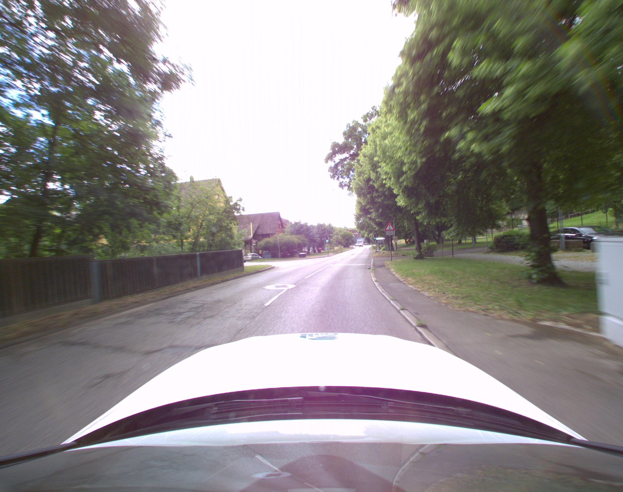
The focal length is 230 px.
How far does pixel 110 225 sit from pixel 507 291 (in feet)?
43.5

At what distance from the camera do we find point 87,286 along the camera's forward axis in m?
5.31

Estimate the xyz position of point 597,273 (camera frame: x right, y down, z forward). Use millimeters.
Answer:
(3702, 382, 3066)

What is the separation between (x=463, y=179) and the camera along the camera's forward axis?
7.72 meters

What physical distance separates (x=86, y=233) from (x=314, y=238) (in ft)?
123

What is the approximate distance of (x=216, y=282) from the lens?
9744 mm

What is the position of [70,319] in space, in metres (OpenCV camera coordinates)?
(-4.84, 1.46, 4.60)

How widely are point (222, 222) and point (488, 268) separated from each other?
48.6ft

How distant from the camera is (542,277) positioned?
584cm

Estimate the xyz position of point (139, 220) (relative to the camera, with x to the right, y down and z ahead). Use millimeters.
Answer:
(-6384, -853, 8410)

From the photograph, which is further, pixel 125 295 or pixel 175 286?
pixel 175 286

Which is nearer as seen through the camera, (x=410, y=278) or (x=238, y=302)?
(x=238, y=302)

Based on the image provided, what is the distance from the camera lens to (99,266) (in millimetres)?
5602

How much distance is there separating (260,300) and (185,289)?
10.5 feet

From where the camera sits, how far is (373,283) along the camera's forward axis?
31.2ft

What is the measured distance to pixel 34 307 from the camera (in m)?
4.40

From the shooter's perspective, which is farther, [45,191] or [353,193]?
[353,193]

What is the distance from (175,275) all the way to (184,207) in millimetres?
7240

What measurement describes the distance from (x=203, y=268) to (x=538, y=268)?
1108 centimetres

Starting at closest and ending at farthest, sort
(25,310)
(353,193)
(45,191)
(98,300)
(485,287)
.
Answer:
(25,310) < (98,300) < (485,287) < (45,191) < (353,193)

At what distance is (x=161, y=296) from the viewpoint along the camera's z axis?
6.95 meters

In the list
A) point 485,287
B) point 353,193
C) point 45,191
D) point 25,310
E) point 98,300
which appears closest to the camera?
point 25,310

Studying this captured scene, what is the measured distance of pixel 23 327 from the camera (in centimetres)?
402
